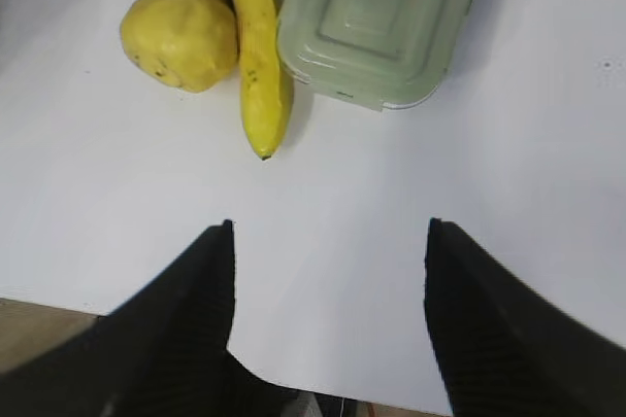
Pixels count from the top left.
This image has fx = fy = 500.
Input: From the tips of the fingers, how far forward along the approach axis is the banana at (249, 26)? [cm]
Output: Approximately 22.7cm.
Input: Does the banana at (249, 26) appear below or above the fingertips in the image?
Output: The banana at (249, 26) appears above the fingertips in the image.
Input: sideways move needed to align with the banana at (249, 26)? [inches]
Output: Roughly 1.8in left.
